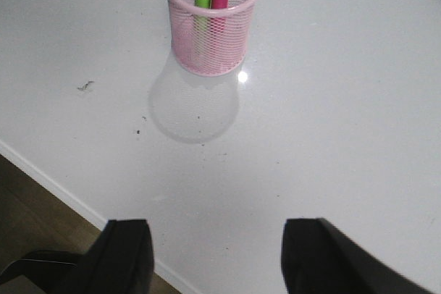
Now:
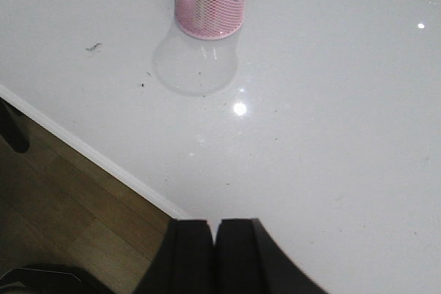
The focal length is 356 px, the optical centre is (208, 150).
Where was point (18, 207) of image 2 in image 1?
[18, 193]
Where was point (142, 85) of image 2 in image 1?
[137, 131]
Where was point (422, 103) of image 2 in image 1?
[433, 153]
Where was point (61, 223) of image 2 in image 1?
[62, 210]
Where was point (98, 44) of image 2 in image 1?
[90, 82]
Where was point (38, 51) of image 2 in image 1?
[25, 91]
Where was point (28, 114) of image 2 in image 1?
[18, 166]
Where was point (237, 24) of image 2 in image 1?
[240, 59]
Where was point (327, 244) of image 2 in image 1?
out of view
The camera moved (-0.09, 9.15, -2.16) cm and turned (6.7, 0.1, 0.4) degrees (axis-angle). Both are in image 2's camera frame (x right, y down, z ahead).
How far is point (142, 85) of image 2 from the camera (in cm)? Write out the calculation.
Match in image 1: (137, 131)
Lens distortion: small
With the camera's turn undone = (137, 131) rotated by (-6.7, -0.1, -0.4) degrees = (136, 173)
Disparity in y = 173 − 85 = 88 px
Pixels from centre = 173 − 150 = 23 px
Depth = (focal length × move down − pixels from centre × move ahead) ÷ disparity = (356 × 9.15 − 23 × (-2.16)) ÷ 88 = (3257.4 − (-49.68)) ÷ 88 = 3307.08 ÷ 88 = 37.6 cm
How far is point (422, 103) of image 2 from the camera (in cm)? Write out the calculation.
Match in image 1: (433, 153)
Lens distortion: small
With the camera's turn undone = (433, 153) rotated by (-6.7, -0.1, -0.4) degrees = (434, 193)
Disparity in y = 193 − 103 = 90 px
Pixels from centre = 193 − 150 = 43 px
Depth = (focal length × move down − pixels from centre × move ahead) ÷ disparity = (356 × 9.15 − 43 × (-2.16)) ÷ 90 = (3257.4 − (-92.88)) ÷ 90 = 3350.28 ÷ 90 = 37.2 cm
